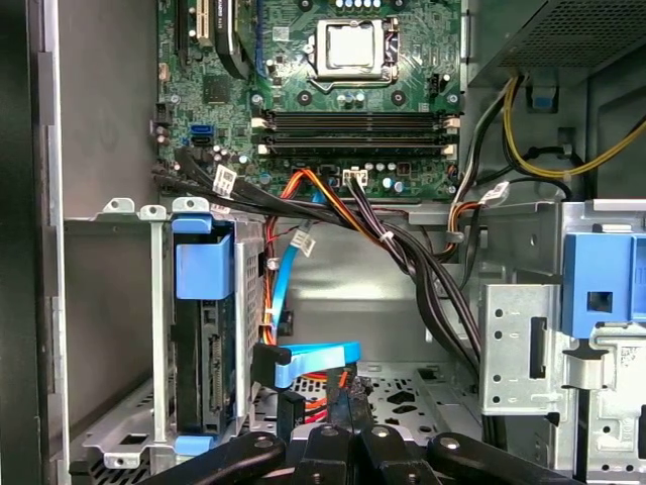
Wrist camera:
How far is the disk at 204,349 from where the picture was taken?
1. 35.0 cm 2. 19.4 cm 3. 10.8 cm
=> 2
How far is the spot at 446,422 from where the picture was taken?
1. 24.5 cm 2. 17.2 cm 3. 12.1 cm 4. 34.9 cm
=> 1
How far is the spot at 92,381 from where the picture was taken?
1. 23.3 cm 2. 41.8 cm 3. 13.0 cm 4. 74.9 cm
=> 1
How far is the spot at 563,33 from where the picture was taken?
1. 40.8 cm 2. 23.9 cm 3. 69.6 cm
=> 2
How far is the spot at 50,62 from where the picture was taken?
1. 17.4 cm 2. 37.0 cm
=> 1
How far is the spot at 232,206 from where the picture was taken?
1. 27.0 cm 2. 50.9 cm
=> 1
